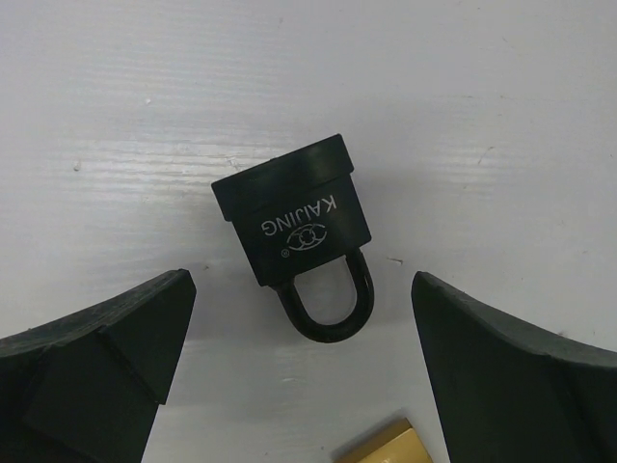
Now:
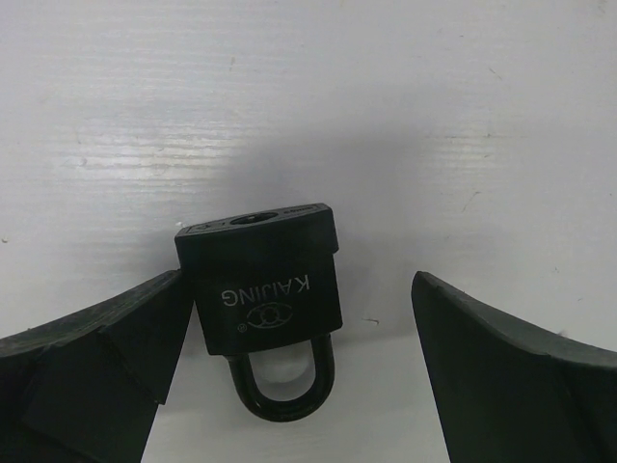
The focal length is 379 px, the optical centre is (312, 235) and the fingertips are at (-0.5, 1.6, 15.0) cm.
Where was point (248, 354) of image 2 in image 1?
[293, 279]
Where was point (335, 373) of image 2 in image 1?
[374, 289]
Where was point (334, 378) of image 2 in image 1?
[373, 293]
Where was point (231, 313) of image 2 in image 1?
[273, 241]
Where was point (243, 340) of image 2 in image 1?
[287, 264]
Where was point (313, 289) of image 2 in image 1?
[340, 207]
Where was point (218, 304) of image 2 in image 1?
[260, 236]
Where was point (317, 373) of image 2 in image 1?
[358, 291]
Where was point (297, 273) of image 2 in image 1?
[323, 194]
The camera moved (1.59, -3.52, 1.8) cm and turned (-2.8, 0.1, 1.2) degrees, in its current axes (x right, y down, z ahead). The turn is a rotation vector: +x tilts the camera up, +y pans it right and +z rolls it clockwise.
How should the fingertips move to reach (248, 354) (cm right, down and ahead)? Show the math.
Same point in image 1: (293, 279)
Lens distortion: small
Corrected for the turn = (293, 279) rotated by (2.8, -0.1, -1.2) degrees = (293, 261)
Shift in y = 261 - 354 = -93 px
Pixels from centre = 261 - 235 = 26 px
Depth = (focal length × move down - pixels from centre × move ahead) / shift = (379 × (-3.52) - 26 × 1.8) / (-93) = (-1334.08 - 46.8) / (-93) = -1380.88 / (-93) = 14.8 cm
Right of the camera = (x - centre x) × depth / focal length = (248 - 312) × 14.8 / 379 = -2.5 cm
Down from the camera = (y - centre y) × depth / focal length = (354 - 235) × 14.8 / 379 = 4.6 cm
Offset = (right, down, depth) - fingertips = (-2.5, 4.6, 14.8) - (-0.5, 1.6, 15.0) = (-2.0, 3.0, -0.2) cm
Between the fingers? maybe
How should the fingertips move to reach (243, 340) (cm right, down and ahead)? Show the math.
Same point in image 1: (287, 264)
Lens distortion: small
Corrected for the turn = (287, 264) rotated by (2.8, -0.1, -1.2) degrees = (287, 246)
Shift in y = 246 - 340 = -94 px
Pixels from centre = 246 - 235 = 11 px
Depth = (focal length × move down - pixels from centre × move ahead) / shift = (379 × (-3.52) - 11 × 1.8) / (-94) = (-1334.08 - 19.8) / (-94) = -1353.88 / (-94) = 14.4 cm
Right of the camera = (x - centre x) × depth / focal length = (243 - 312) × 14.4 / 379 = -2.6 cm
Down from the camera = (y - centre y) × depth / focal length = (340 - 235) × 14.4 / 379 = 4.0 cm
Offset = (right, down, depth) - fingertips = (-2.6, 4.0, 14.4) - (-0.5, 1.6, 15.0) = (-2.1, 2.4, -0.6) cm
Between the fingers? maybe
